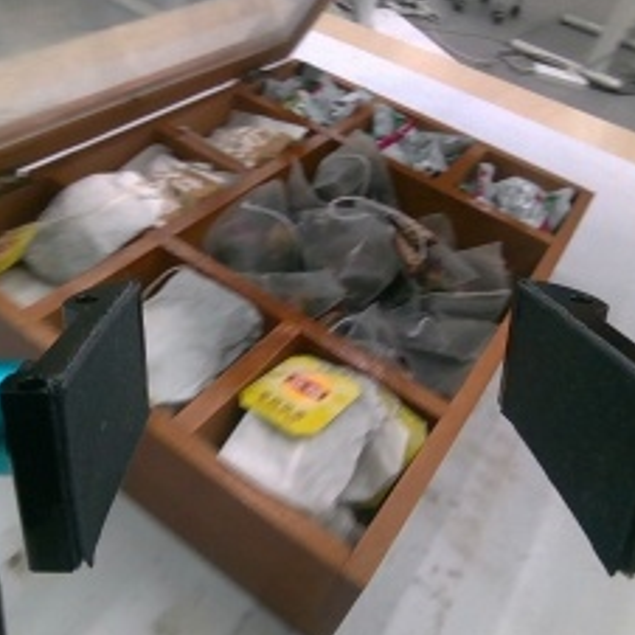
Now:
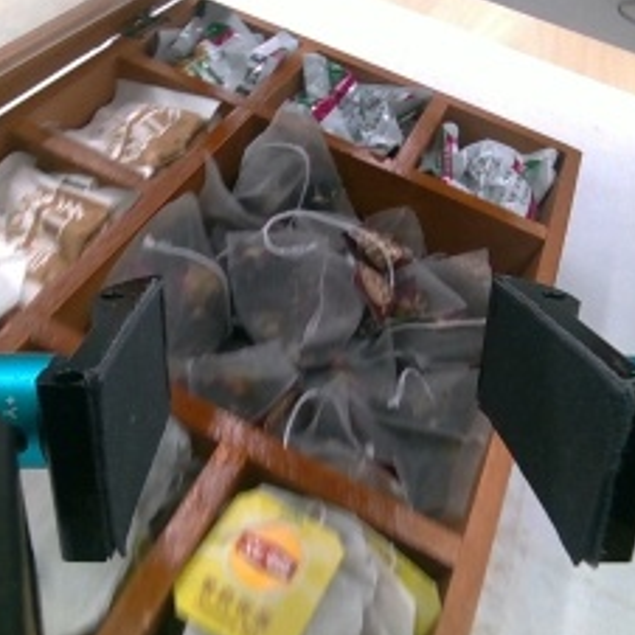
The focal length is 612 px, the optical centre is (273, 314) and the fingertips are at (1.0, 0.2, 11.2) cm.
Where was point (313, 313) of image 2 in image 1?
[358, 258]
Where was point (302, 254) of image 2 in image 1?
[355, 219]
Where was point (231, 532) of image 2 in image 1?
[285, 371]
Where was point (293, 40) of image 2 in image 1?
[369, 96]
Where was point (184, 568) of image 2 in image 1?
[249, 385]
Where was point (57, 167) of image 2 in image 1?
[186, 155]
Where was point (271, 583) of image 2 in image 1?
[307, 399]
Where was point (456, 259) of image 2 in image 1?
[476, 250]
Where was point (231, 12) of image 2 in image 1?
[323, 73]
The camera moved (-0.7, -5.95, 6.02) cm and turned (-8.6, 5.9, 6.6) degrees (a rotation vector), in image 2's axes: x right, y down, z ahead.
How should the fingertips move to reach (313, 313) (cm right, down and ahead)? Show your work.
In image 1: (358, 258)
Lens distortion: small
With the camera's turn undone = (358, 258) rotated by (8.6, -5.9, -6.6) degrees = (283, 158)
Shift in y = 158 - 313 = -155 px
Pixels from centre = 158 - 314 = -156 px
Depth = (focal length · move down - pixels from centre · move ahead) / shift = (612 · (-5.95) - (-156) · 6.02) / (-155) = (-3641.4 - (-939.12)) / (-155) = -2702.28 / (-155) = 17.4 cm
Right of the camera = (x - centre x) · depth / focal length = (313 - 273) · 17.4 / 612 = 1.1 cm
Down from the camera = (y - centre y) · depth / focal length = (313 - 314) · 17.4 / 612 = 0.0 cm
From the fingertips = (right, down, depth) - fingertips = (1.1, 0.0, 17.4) - (1.0, 0.2, 11.2) = (0.1, -0.2, 6.2) cm
Between the fingers? no
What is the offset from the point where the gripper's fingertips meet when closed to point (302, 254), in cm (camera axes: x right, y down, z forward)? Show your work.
In image 1: (355, 219)
Lens distortion: small
With the camera's turn undone = (355, 219) rotated by (8.6, -5.9, -6.6) degrees = (276, 118)
Shift in y = 118 - 254 = -136 px
Pixels from centre = 118 - 314 = -196 px
Depth = (focal length · move down - pixels from centre · move ahead) / shift = (612 · (-5.95) - (-196) · 6.02) / (-136) = (-3641.4 - (-1179.92)) / (-136) = -2461.48 / (-136) = 18.1 cm
Right of the camera = (x - centre x) · depth / focal length = (302 - 273) · 18.1 / 612 = 0.9 cm
Down from the camera = (y - centre y) · depth / focal length = (254 - 314) · 18.1 / 612 = -1.8 cm
From the fingertips = (right, down, depth) - fingertips = (0.9, -1.8, 18.1) - (1.0, 0.2, 11.2) = (-0.1, -2.0, 6.9) cm
Between the fingers? no
